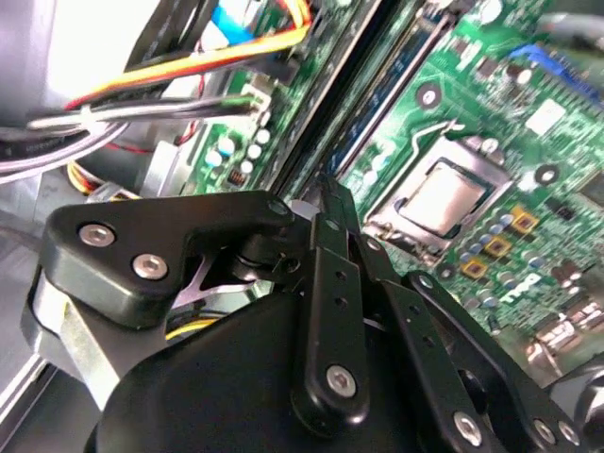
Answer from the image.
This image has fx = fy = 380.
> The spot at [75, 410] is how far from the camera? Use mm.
About 207 mm.
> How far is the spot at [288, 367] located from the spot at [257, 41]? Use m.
I'd say 0.101 m.
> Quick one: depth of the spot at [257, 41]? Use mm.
It's about 122 mm away.
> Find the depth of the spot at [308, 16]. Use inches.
5.1 in.
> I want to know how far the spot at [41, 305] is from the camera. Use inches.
I'd estimate 3.1 in.
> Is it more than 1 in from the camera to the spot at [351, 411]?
yes
